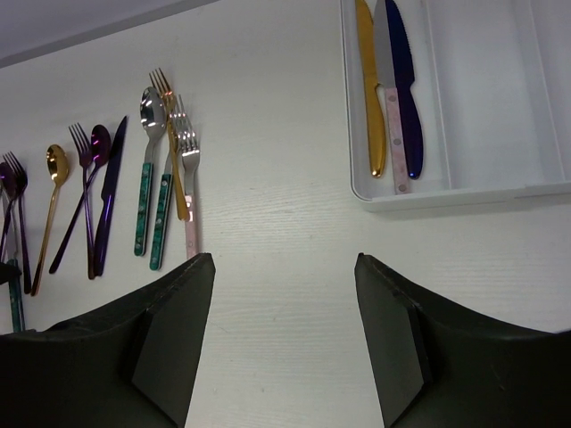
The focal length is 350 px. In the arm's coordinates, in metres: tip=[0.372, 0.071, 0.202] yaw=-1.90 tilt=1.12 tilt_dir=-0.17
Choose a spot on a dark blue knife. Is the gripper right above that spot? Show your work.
Dark blue knife: at (111, 174)
Where the gripper would land: (353, 280)
Error right in the image ≈ -0.307 m
Error up in the image ≈ 0.143 m
Image right, in the arm's axes = (cos(yaw), sin(yaw)) = (cos(-1.90), sin(-1.90)) = (-0.323, -0.946)
Image up, in the arm's axes = (-sin(yaw), cos(yaw)) = (0.946, -0.323)
Move = error right × image right + error up × image up = -0.307 × (-0.323, -0.946) + 0.143 × (0.946, -0.323) = (0.234, 0.244) m
New position = tip + move = (0.372, 0.071) + (0.234, 0.244) = (0.606, 0.315) m
Length of the move = √(0.234² + 0.244²) = 0.338 m
Lined up (within 0.02 m)? 0.338 ≥ 0.02, so no
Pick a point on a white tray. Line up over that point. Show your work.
White tray: at (492, 58)
Where the gripper would land: (353, 280)
Error right in the image ≈ 0.142 m
Error up in the image ≈ 0.203 m
Image right, in the arm's axes = (cos(yaw), sin(yaw)) = (cos(-1.90), sin(-1.90)) = (-0.323, -0.946)
Image up, in the arm's axes = (-sin(yaw), cos(yaw)) = (0.946, -0.323)
Move = error right × image right + error up × image up = 0.142 × (-0.323, -0.946) + 0.203 × (0.946, -0.323) = (0.146, -0.200) m
New position = tip + move = (0.372, 0.071) + (0.146, -0.200) = (0.518, -0.129) m
Length of the move = √(0.146² + (-0.200)²) = 0.248 m
Lined up to begin with (within 0.02 m)? 0.248 ≥ 0.02, so no
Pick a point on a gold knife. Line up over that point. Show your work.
Gold knife: at (376, 119)
Where the gripper would land: (353, 280)
Error right in the image ≈ 0.032 m
Error up in the image ≈ 0.155 m
Image right, in the arm's axes = (cos(yaw), sin(yaw)) = (cos(-1.90), sin(-1.90)) = (-0.323, -0.946)
Image up, in the arm's axes = (-sin(yaw), cos(yaw)) = (0.946, -0.323)
Move = error right × image right + error up × image up = 0.032 × (-0.323, -0.946) + 0.155 × (0.946, -0.323) = (0.136, -0.080) m
New position = tip + move = (0.372, 0.071) + (0.136, -0.080) = (0.508, -0.009) m
Length of the move = √(0.136² + (-0.080)²) = 0.158 m
Lined up to begin with (within 0.02 m)? 0.158 ≥ 0.02, so no
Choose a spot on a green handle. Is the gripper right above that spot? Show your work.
Green handle: at (161, 220)
Where the gripper would land: (353, 280)
Error right in the image ≈ -0.217 m
Error up in the image ≈ 0.073 m
Image right, in the arm's axes = (cos(yaw), sin(yaw)) = (cos(-1.90), sin(-1.90)) = (-0.323, -0.946)
Image up, in the arm's axes = (-sin(yaw), cos(yaw)) = (0.946, -0.323)
Move = error right × image right + error up × image up = -0.217 × (-0.323, -0.946) + 0.073 × (0.946, -0.323) = (0.139, 0.182) m
New position = tip + move = (0.372, 0.071) + (0.139, 0.182) = (0.511, 0.253) m
Length of the move = √(0.139² + 0.182²) = 0.229 m
Lined up (within 0.02 m)? 0.229 ≥ 0.02, so no
